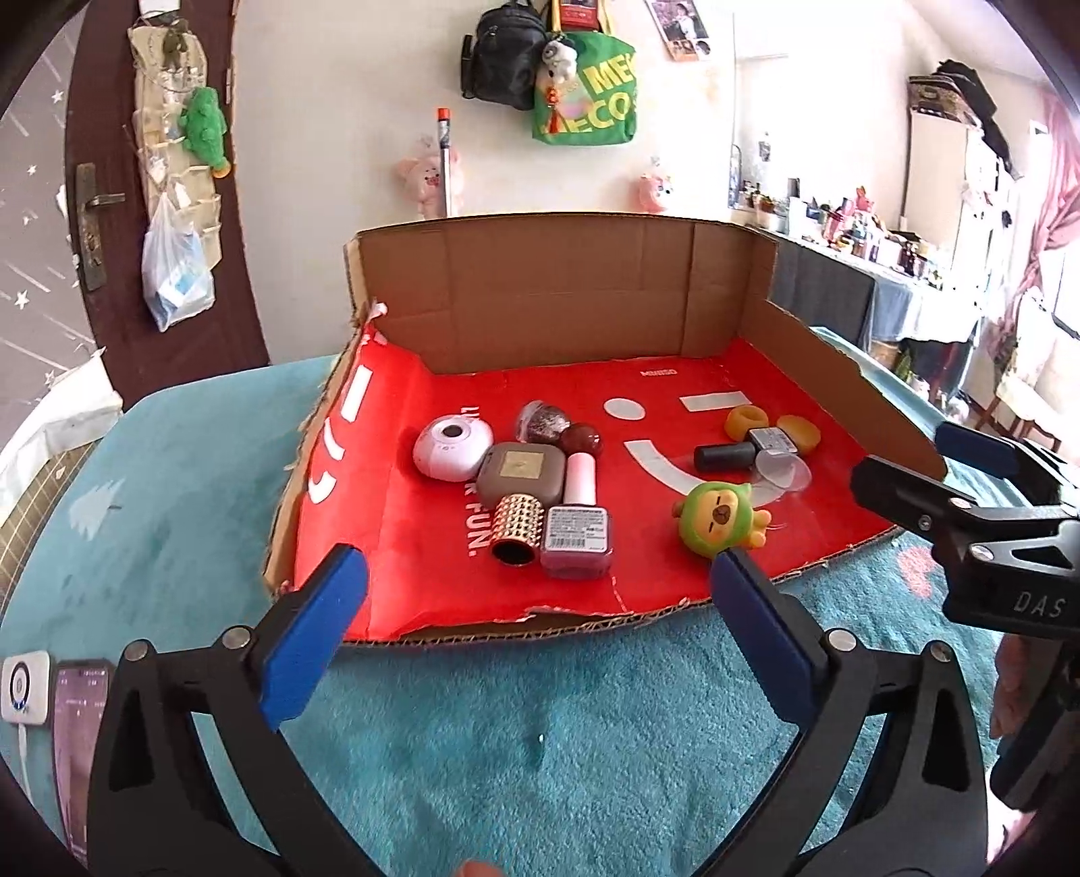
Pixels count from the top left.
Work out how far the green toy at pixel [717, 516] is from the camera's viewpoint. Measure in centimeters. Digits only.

19.0

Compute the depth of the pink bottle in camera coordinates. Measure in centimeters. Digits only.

19.0

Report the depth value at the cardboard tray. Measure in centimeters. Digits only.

32.8

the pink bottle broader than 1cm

Yep.

